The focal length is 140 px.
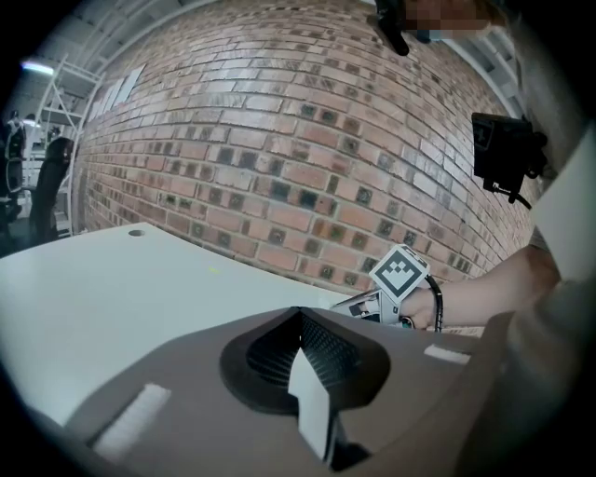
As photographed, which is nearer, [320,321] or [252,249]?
[320,321]

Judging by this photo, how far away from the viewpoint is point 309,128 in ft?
1.038

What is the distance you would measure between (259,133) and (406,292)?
47.3 cm

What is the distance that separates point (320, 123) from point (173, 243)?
0.542 m

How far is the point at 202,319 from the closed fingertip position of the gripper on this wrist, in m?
0.186

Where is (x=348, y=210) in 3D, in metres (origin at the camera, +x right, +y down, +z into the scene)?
(0.139, -0.078, 0.359)

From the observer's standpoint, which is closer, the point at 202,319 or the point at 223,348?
the point at 223,348

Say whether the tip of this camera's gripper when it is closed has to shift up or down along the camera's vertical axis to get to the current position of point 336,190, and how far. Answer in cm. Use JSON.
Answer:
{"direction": "up", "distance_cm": 18.1}

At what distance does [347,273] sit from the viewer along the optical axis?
397mm

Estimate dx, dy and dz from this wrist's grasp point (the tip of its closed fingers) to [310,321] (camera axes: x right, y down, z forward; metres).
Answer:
(0.001, 0.001, -0.026)

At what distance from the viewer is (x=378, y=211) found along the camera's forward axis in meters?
0.355

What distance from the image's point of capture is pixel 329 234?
0.375m

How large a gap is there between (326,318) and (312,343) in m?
0.019

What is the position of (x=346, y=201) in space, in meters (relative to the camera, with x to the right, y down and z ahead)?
(0.133, -0.100, 0.355)

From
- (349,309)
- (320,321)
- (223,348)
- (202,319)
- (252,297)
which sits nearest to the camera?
(223,348)

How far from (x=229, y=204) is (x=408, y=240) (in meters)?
0.545

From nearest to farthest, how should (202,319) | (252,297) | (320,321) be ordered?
(320,321), (202,319), (252,297)

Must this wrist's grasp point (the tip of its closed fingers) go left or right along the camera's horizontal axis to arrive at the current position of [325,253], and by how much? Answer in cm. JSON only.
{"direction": "right", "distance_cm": 7.2}

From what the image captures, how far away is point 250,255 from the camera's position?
397 mm

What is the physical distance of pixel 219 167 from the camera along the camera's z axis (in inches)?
13.62

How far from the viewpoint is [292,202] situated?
361 mm

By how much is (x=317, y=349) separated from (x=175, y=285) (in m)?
0.283

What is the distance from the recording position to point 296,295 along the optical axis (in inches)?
12.98

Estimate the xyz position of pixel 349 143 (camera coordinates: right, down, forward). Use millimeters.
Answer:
(141, -256, 321)

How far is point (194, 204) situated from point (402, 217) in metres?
0.631

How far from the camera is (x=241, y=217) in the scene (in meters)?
0.375

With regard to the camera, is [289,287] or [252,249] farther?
[252,249]
